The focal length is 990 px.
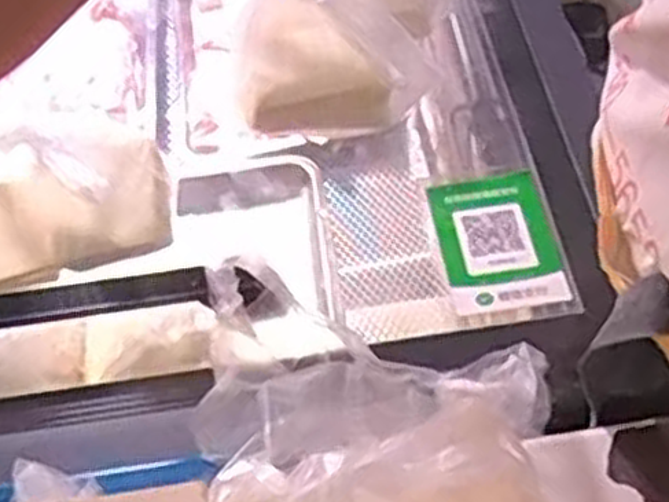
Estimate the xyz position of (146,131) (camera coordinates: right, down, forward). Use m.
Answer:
(-0.238, -0.153, 1.276)

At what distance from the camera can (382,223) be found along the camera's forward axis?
1.152 meters

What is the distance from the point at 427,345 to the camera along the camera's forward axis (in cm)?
65.6

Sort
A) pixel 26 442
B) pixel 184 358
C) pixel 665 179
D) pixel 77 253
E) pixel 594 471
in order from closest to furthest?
1. pixel 665 179
2. pixel 594 471
3. pixel 26 442
4. pixel 77 253
5. pixel 184 358

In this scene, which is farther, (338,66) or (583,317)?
(338,66)

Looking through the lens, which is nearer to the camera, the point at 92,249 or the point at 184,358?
the point at 92,249

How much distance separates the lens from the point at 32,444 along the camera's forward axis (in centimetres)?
61.5

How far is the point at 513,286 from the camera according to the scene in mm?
682

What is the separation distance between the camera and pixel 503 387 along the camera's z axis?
0.514 metres

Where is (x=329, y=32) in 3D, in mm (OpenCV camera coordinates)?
(-4, -168, 760)

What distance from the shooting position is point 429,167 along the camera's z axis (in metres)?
1.155

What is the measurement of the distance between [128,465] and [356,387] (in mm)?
160

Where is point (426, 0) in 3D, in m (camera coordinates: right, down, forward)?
(0.079, -0.214, 0.844)

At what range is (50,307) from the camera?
2.141 ft

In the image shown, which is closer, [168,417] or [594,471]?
[594,471]

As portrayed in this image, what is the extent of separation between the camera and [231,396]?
0.591 m

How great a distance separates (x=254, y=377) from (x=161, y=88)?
2.533ft

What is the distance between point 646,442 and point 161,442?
28.6cm

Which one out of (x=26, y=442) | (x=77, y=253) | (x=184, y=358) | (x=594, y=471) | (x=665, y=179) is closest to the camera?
(x=665, y=179)

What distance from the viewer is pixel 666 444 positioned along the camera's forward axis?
554 mm

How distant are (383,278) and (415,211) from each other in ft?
0.298

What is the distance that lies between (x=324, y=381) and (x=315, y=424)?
2.6 centimetres

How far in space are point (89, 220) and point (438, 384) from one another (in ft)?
0.977
